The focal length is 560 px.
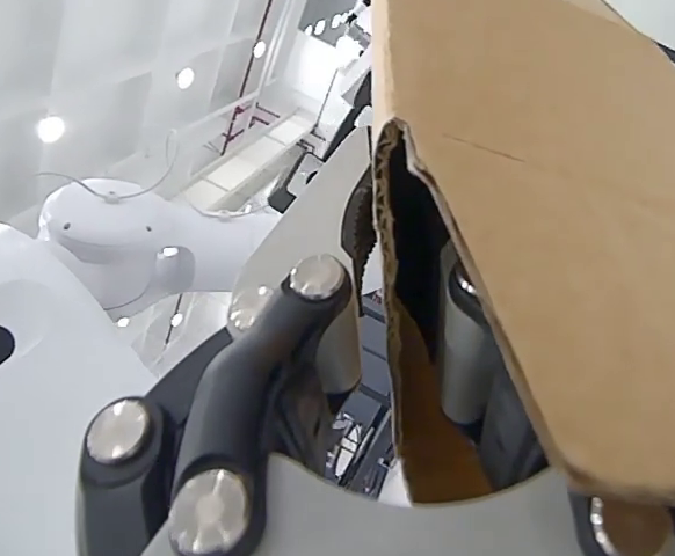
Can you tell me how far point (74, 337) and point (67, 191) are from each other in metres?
0.223

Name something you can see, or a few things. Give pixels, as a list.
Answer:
- cardboard (595, 244)

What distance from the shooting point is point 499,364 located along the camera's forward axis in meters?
0.082

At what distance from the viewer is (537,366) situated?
7.1 centimetres

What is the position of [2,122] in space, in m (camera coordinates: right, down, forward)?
(-2.718, -1.258, 4.759)

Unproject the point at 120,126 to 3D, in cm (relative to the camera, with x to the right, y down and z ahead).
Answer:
(-226.3, -153.5, 592.0)

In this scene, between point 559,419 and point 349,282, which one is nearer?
point 559,419

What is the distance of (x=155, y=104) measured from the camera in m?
6.171

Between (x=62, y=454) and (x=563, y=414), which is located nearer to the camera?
(x=563, y=414)

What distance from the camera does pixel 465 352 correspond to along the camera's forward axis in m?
0.087

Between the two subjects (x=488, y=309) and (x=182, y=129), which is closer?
(x=488, y=309)

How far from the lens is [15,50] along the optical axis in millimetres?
4504

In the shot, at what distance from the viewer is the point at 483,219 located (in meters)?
0.087

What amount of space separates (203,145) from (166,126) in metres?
0.558

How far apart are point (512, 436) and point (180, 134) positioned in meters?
7.048

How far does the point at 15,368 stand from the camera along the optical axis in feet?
1.287

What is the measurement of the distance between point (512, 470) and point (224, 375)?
41 millimetres

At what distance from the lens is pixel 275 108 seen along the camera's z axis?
7.004 meters
